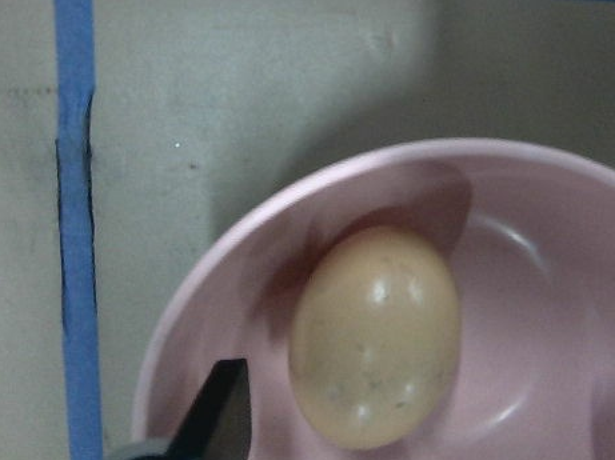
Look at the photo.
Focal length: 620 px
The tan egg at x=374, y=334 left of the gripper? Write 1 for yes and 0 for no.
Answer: 1
